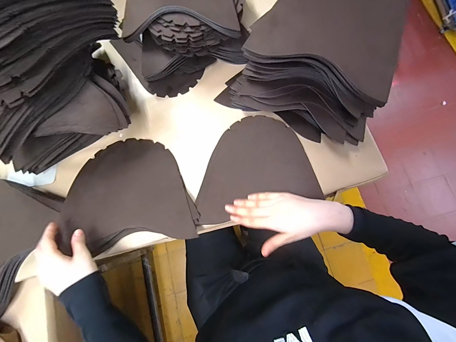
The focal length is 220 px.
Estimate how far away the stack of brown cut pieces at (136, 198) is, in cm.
44.1
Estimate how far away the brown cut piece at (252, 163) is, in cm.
43.8
